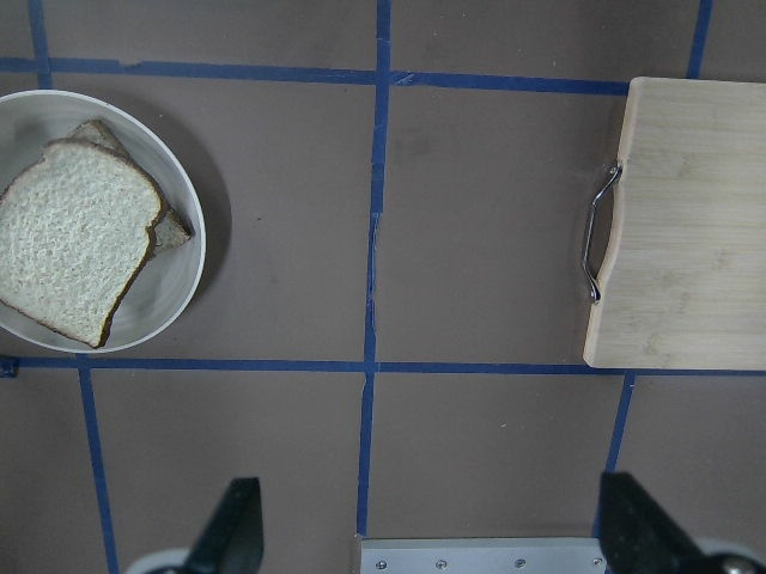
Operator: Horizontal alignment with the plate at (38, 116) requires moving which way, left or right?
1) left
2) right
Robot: 1) left
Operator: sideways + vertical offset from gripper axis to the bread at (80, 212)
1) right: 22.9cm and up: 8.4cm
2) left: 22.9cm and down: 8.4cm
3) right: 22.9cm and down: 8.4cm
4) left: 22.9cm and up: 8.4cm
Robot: 4) left: 22.9cm and up: 8.4cm
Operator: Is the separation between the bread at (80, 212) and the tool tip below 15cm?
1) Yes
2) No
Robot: 2) No
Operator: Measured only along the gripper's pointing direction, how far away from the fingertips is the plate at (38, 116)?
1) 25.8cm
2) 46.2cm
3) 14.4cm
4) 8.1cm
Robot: 1) 25.8cm
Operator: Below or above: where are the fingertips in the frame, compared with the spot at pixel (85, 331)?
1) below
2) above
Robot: 1) below
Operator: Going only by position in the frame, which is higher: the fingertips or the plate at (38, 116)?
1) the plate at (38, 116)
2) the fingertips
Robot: 1) the plate at (38, 116)
